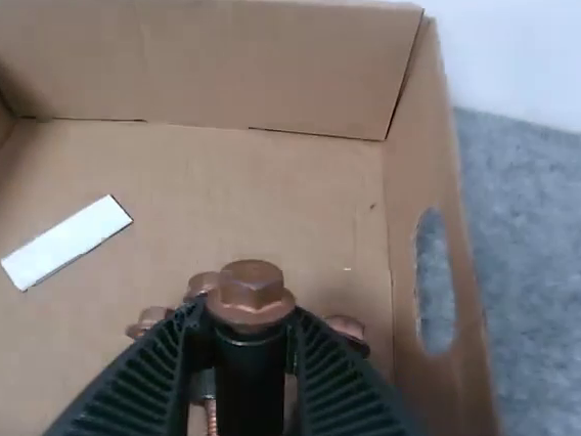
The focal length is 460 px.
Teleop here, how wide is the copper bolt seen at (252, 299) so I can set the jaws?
1.9 cm
